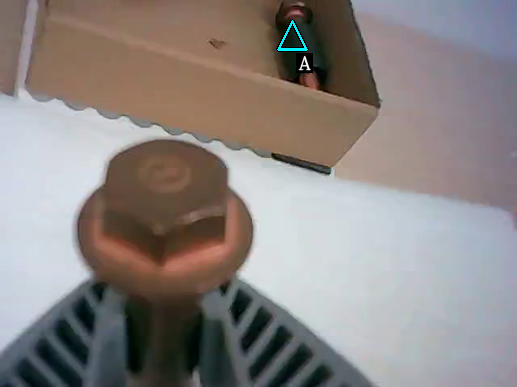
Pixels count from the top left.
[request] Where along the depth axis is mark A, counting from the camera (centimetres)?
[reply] 23 cm
